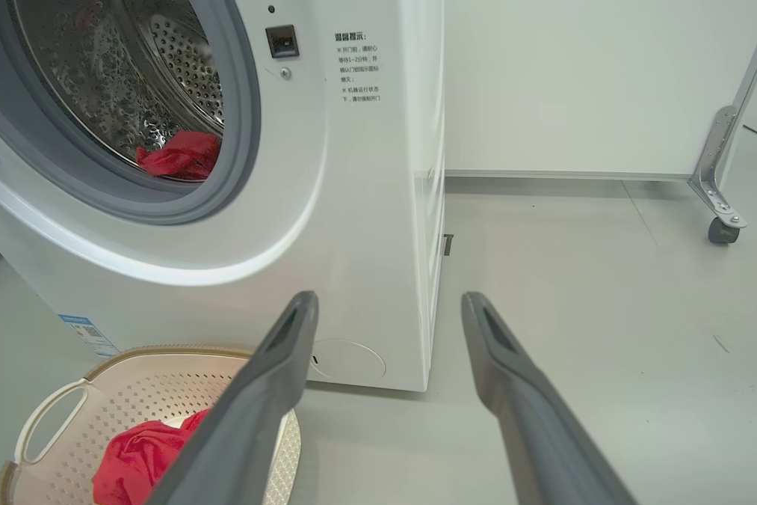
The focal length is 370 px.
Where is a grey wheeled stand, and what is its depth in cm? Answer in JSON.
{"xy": [728, 223], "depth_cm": 67.9}
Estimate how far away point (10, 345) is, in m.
0.718
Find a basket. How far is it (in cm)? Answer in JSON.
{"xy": [161, 382], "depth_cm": 49.8}
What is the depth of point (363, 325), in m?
0.432
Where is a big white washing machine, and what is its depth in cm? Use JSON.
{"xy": [167, 260], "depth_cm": 43.9}
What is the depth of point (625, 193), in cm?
89.8
